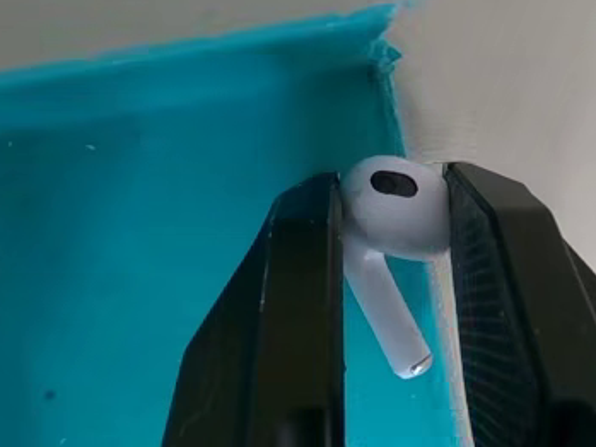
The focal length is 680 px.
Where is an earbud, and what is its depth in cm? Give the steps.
Position in the image: (388, 215)
Opposite edges: (392, 155), (402, 378)
Span in pixels = √((402 - 392)² + (378 - 155)²) = 223 px
True span ≈ 3.3 cm
Distance = focal length · true span / span in pixels = 680 · 3.3 / 223 = 10.1 cm
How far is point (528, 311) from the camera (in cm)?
6.5
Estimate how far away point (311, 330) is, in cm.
6.5
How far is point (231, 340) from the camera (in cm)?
6.5
